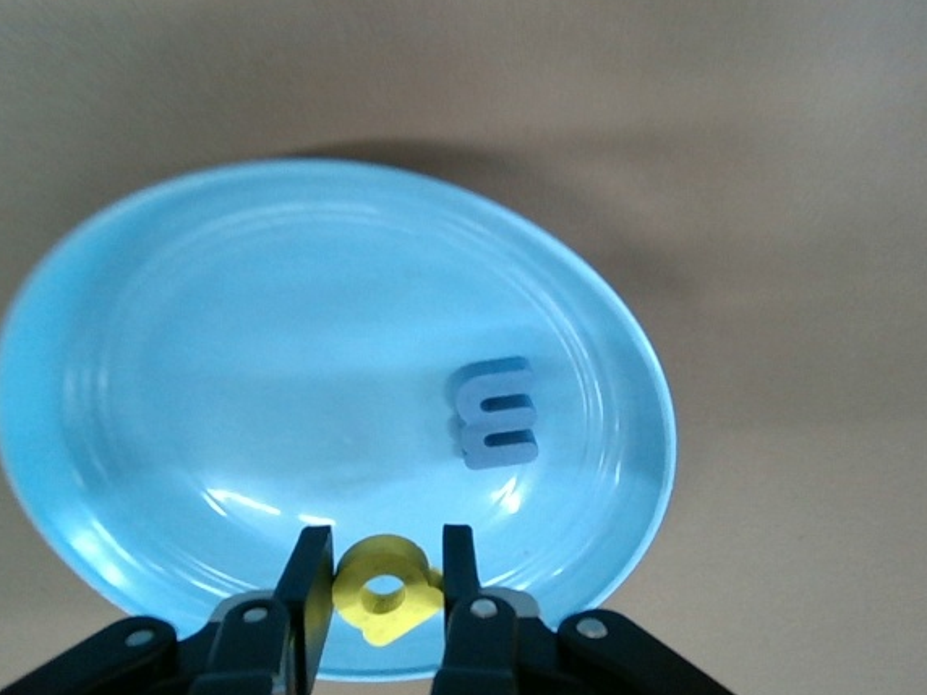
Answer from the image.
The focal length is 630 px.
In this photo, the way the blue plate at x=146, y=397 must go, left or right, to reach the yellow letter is right.
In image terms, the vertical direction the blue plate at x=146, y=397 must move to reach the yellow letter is down.
